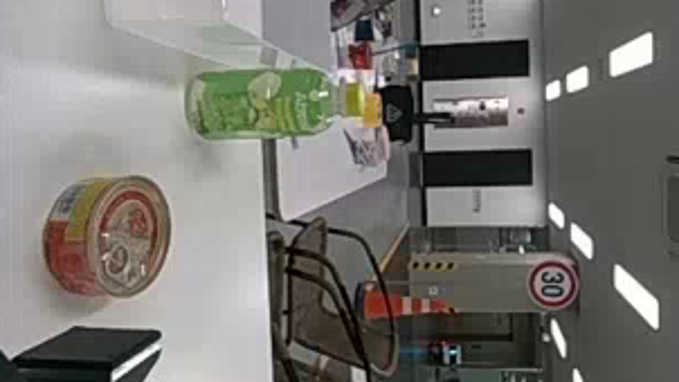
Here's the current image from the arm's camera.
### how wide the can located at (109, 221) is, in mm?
Roughly 78mm

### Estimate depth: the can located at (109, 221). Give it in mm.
Roughly 290mm

